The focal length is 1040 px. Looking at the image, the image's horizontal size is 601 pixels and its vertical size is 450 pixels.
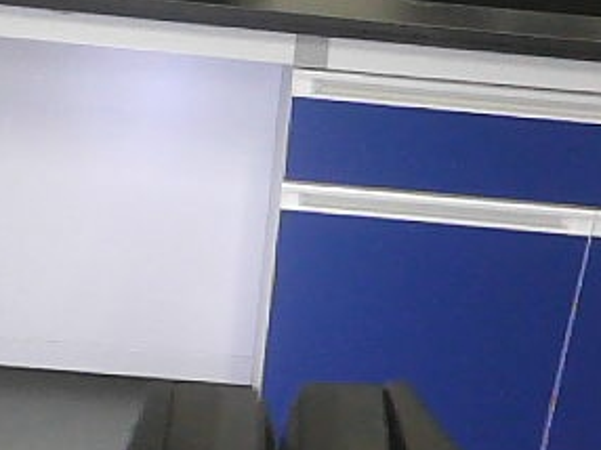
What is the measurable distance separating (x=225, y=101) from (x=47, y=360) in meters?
0.565

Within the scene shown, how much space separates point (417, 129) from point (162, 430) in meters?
1.182

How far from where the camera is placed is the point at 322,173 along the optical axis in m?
1.286

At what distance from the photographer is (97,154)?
5.441 ft

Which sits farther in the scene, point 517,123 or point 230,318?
point 230,318

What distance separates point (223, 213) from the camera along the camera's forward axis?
1.703 meters

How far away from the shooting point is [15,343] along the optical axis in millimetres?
1790

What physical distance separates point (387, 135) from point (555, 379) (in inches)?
16.31

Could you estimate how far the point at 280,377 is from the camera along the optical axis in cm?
140.7

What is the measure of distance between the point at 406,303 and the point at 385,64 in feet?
1.059

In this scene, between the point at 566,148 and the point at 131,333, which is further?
the point at 131,333

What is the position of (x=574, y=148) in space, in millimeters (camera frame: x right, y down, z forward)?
(335, -94, 1278)

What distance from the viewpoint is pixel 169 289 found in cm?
175.5

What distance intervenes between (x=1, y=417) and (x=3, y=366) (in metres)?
0.148

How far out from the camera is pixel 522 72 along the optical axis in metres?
1.230

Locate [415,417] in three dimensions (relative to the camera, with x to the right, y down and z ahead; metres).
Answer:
(0.012, 0.020, 0.107)

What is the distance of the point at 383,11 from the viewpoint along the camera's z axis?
4.041 ft

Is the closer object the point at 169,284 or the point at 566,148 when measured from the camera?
the point at 566,148

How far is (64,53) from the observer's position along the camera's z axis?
5.218 ft

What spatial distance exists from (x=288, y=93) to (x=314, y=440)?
1.180 metres

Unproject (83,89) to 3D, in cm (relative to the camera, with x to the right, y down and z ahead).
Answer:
(-34.1, -21.3, 161.5)
